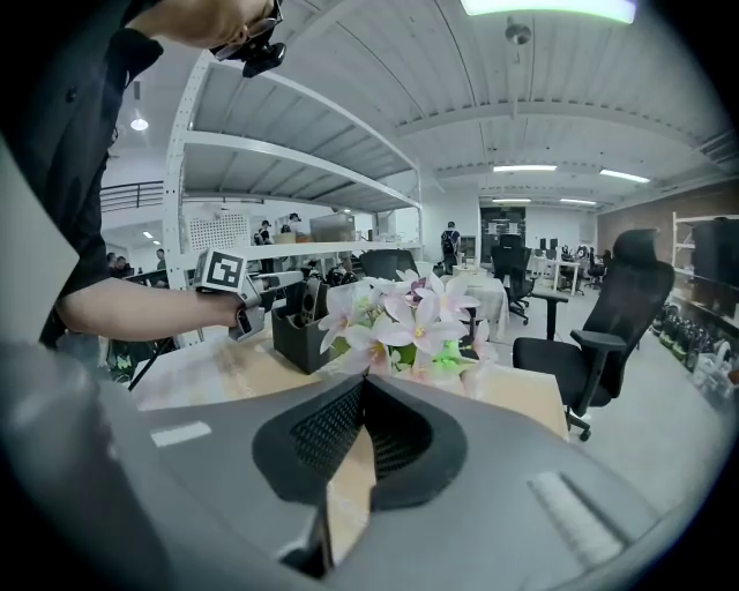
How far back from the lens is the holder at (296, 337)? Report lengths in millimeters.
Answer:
325 mm
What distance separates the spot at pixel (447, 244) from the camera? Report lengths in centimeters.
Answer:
365.1 cm
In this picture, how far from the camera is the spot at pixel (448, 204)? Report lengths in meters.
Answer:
4.390 m
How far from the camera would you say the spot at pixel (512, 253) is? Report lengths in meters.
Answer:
1.721 m
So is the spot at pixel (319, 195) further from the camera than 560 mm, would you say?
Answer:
yes
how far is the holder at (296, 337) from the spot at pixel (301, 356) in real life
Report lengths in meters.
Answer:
0.038 m
